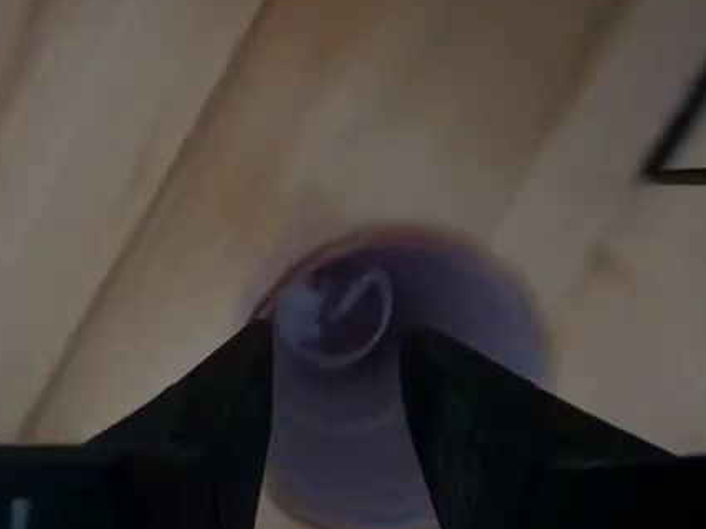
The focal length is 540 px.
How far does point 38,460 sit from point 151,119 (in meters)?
0.202

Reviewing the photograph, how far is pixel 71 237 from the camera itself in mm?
211

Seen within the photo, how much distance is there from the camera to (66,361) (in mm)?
218

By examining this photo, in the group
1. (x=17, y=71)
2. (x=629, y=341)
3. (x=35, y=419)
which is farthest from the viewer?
(x=629, y=341)

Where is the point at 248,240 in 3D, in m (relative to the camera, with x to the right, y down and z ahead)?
(-0.045, -0.010, 0.227)

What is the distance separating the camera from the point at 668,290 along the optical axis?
0.910 feet

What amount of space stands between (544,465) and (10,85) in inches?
8.95

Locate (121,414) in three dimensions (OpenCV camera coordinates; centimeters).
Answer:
(-10.2, 6.6, 22.7)

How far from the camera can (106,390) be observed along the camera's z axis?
0.733ft

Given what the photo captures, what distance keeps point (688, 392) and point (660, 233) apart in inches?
3.32

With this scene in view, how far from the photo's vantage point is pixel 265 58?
0.713 feet

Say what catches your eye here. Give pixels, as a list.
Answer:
- lavender mug (485,321)

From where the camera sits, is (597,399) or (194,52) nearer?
(194,52)

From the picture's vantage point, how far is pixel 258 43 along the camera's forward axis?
21.6 centimetres

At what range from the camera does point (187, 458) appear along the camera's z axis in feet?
0.179

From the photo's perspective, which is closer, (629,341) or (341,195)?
(341,195)

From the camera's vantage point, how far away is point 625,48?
253 millimetres

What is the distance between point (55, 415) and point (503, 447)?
0.216m
